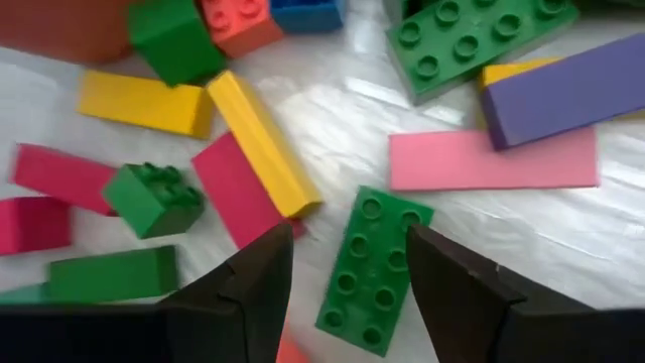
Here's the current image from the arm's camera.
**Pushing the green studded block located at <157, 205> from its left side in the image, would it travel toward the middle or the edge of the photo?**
the middle

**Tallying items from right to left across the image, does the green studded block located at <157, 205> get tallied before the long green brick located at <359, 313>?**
no

